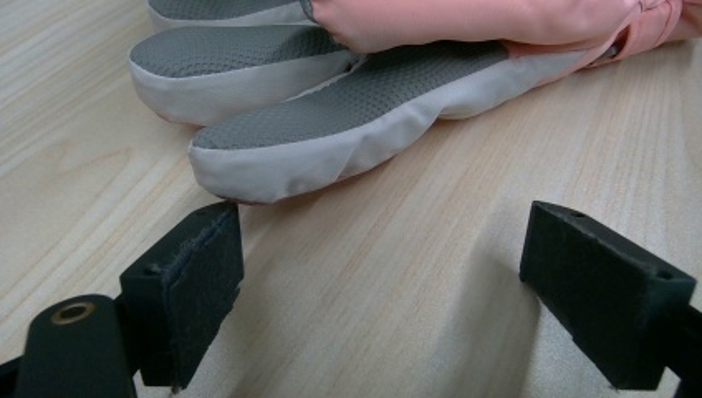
| straight-line distance the spot at pixel (x=60, y=375) to the spot at pixel (x=298, y=312) (mm) | 59 |
| closer one (the spot at pixel (x=514, y=232), the spot at pixel (x=30, y=105)) | spot at pixel (x=514, y=232) |
| nearer of the spot at pixel (x=60, y=375) and the spot at pixel (x=363, y=43) | spot at pixel (x=60, y=375) |
